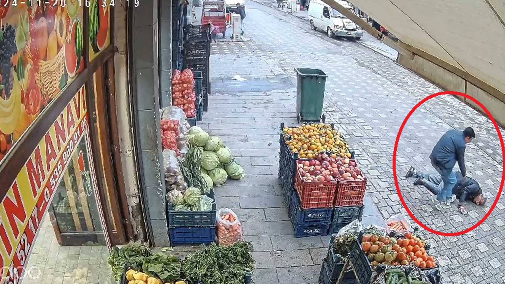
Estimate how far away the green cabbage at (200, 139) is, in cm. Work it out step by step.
Edges: (192, 138), (209, 138)
Actual span ≈ 32.6 cm
Apparent span = 209 - 192 = 17 px
Focal length ≈ 410 px
Depth = focal length · actual span / apparent span = 410 · 32.6 / 17 = 786.2 cm
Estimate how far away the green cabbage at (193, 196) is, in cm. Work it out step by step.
Edges: (192, 186), (192, 205)
Actual span ≈ 26.9 cm
Apparent span = 205 - 186 = 19 px
Depth = focal length · actual span / apparent span = 410 · 26.9 / 19 = 580.5 cm
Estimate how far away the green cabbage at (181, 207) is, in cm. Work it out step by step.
Edges: (173, 207), (190, 207)
Actual span ≈ 24.6 cm
Apparent span = 190 - 173 = 17 px
Depth = focal length · actual span / apparent span = 410 · 24.6 / 17 = 593.3 cm
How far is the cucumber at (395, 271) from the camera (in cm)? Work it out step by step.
Edges: (385, 271), (403, 271)
Actual span ≈ 18.0 cm
Apparent span = 403 - 385 = 18 px
Depth = focal length · actual span / apparent span = 410 · 18.0 / 18 = 410.0 cm
